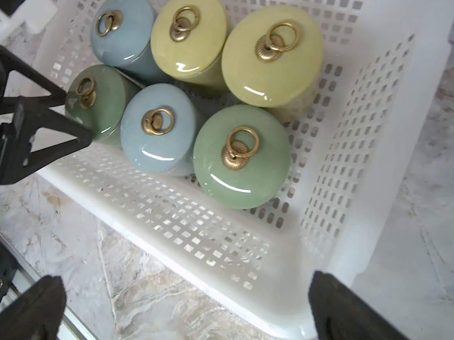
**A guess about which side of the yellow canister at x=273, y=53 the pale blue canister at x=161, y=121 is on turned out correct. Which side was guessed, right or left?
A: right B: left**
B

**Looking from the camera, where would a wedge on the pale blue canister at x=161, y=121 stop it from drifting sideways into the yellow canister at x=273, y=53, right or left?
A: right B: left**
A

